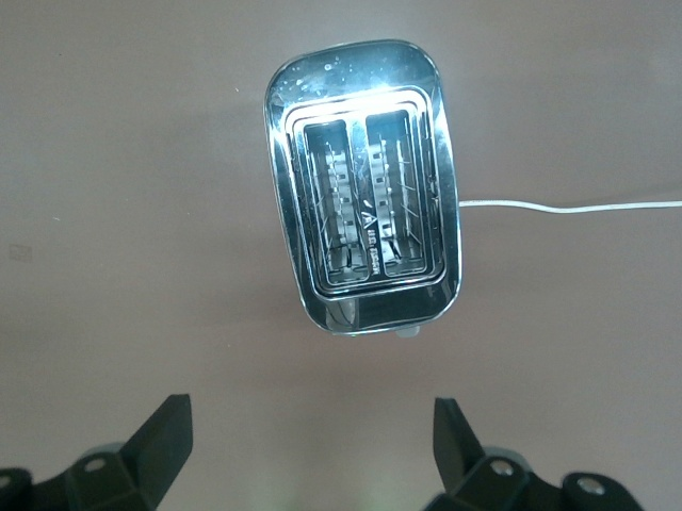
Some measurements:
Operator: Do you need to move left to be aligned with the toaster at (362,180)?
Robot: no
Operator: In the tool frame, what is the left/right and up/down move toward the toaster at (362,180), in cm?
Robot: Move 2.9 centimetres to the right and 10.3 centimetres up.
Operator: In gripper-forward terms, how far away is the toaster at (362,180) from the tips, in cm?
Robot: Still 20.5 centimetres.
